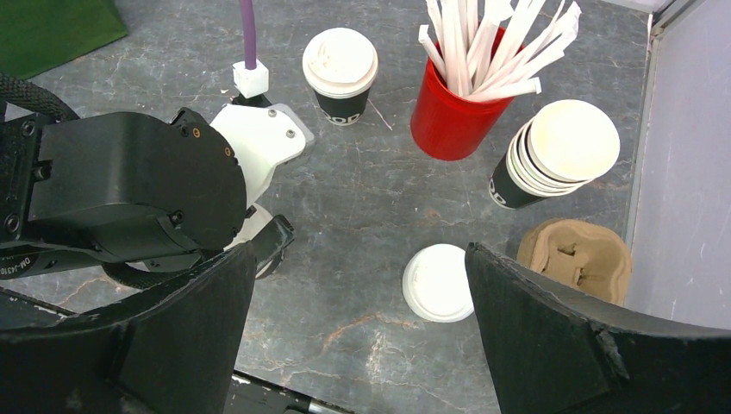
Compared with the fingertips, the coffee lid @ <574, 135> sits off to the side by 0.21 m to the right.
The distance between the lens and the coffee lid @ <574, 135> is 0.36 m.
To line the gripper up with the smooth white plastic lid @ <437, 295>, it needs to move 0.09 m to the right.
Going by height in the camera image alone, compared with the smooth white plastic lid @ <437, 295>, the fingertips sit higher.
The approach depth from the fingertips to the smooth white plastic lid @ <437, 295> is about 0.12 m.
